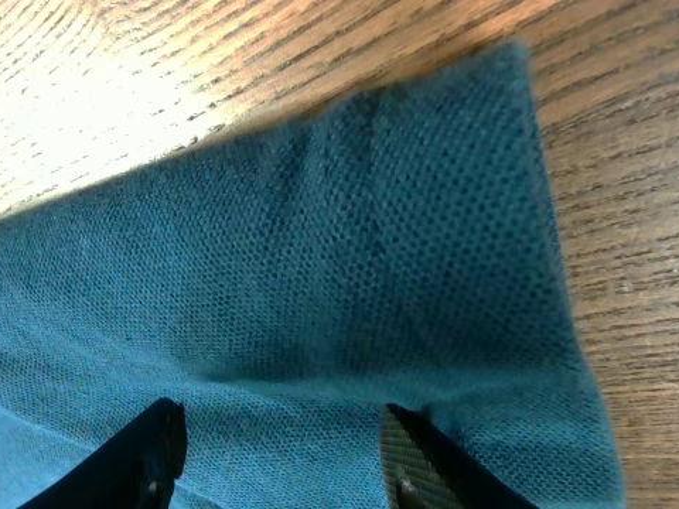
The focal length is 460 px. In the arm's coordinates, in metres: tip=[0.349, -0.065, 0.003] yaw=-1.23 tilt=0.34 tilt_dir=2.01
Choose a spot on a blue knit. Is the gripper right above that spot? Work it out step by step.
Blue knit: at (304, 276)
Going straight down, the gripper lands at: (294, 395)
Offset right in the picture: about 0.002 m
Offset up in the picture: about 0.032 m
Picture right, in the arm's axes = (cos(yaw), sin(yaw)) = (cos(-1.23), sin(-1.23)) = (0.334, -0.942)
Picture up, in the arm's axes = (-sin(yaw), cos(yaw)) = (0.942, 0.334)
Move = offset right * picture right + offset up * picture up = 0.002 * (0.334, -0.942) + 0.032 * (0.942, 0.334) = (0.031, 0.009) m
Target = tip + move = (0.349, -0.065) + (0.031, 0.009) = (0.380, -0.056) m
Length of the move = sqrt(0.031^2 + 0.009^2) = 0.032 m
Lined up (within 0.02 m)? 0.032 >= 0.02, so no
